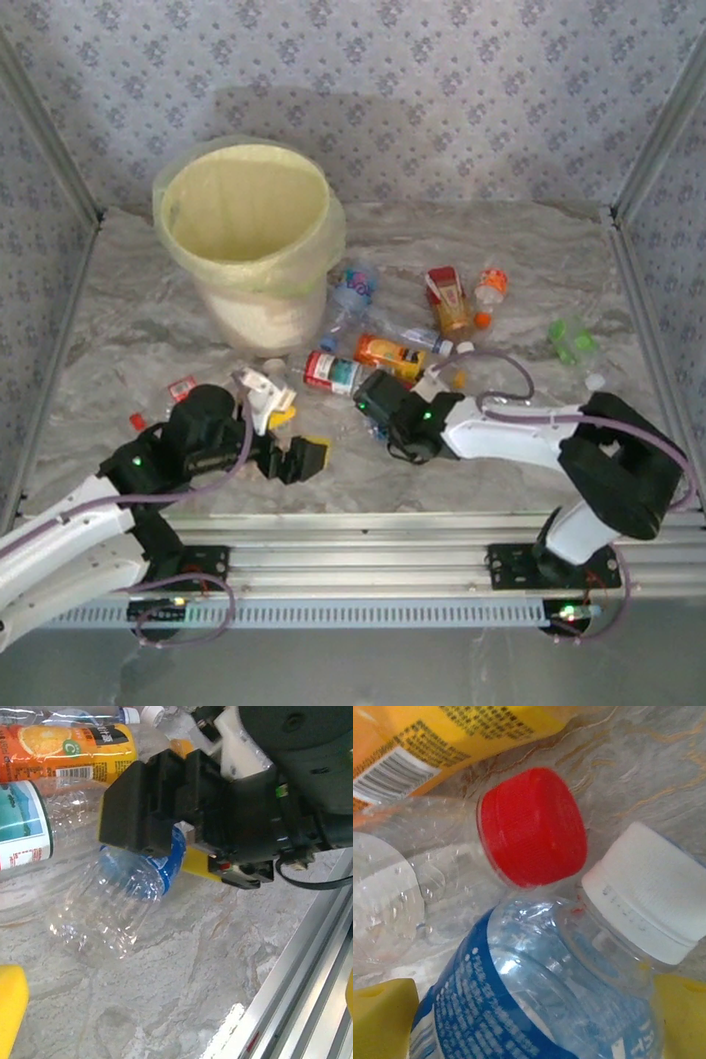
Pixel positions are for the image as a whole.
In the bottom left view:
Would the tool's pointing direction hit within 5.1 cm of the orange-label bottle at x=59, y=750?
no
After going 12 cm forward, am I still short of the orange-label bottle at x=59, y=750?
yes
